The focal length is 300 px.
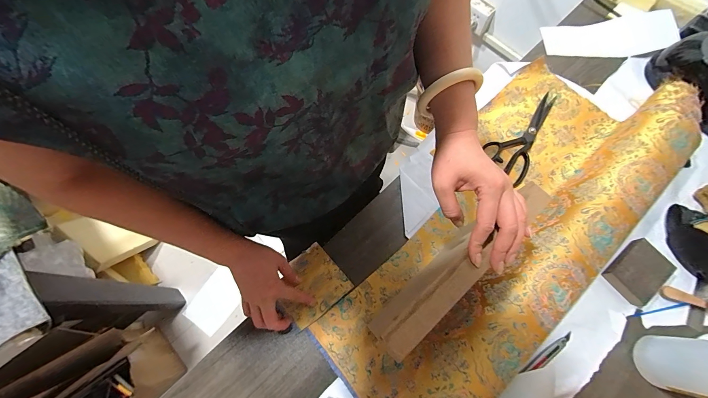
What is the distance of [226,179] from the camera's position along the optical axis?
0.809 feet

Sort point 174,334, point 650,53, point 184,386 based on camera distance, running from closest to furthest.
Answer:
point 184,386
point 650,53
point 174,334

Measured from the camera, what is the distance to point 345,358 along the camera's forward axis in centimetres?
49.3

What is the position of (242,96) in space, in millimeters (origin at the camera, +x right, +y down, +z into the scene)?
(-64, -59, 175)

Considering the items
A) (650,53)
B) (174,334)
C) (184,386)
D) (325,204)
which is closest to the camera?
(325,204)

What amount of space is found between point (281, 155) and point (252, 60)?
0.08 meters

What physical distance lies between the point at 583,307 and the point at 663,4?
0.68 metres

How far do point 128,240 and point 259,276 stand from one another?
3.241 ft

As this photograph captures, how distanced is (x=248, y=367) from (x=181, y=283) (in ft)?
2.97

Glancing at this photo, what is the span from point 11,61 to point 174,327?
1.32m

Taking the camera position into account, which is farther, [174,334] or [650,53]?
[174,334]

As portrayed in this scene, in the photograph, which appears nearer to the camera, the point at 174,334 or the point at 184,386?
the point at 184,386

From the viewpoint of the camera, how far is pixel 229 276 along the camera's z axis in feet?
4.08

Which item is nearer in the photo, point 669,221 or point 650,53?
point 669,221

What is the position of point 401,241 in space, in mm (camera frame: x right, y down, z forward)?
(89, 79, 561)

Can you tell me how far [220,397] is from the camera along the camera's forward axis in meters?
0.47

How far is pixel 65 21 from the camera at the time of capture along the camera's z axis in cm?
12.3

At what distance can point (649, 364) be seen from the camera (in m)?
0.48

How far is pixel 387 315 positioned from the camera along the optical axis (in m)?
0.52

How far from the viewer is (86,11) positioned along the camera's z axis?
124 millimetres

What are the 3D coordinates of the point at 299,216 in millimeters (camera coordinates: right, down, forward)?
(-78, 24, 426)

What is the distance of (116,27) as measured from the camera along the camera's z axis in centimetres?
13.1

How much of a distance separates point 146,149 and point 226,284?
3.911ft
